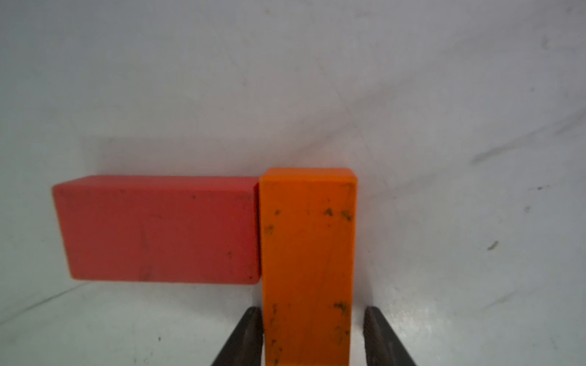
- Find the depth of the red block at column 159, row 229. In m, please. Answer in JSON.
- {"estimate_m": 0.073}
- How far does the spot at column 88, row 93 lie from the point of view of this shot, in m? Answer in JSON.
- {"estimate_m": 0.080}
- Where along the depth axis is the spot at column 322, row 347, counting from the camera, in m? Answer in JSON.
- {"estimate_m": 0.079}
- Estimate depth: the spot at column 578, row 183. In m, please. Answer in JSON.
- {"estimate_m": 0.074}
- Estimate how far from the lens the orange block at column 307, row 262 is. In m, please. Answer in JSON.
- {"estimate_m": 0.073}
- In this picture, how far from the camera is the spot at column 101, row 205, in m? Answer in JSON.
- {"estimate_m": 0.074}
- The spot at column 519, row 211 — depth, in m? Answer in JSON.
- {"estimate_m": 0.077}
- Report the depth value at the spot at column 299, row 41. In m, please. Answer in JSON.
- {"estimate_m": 0.071}
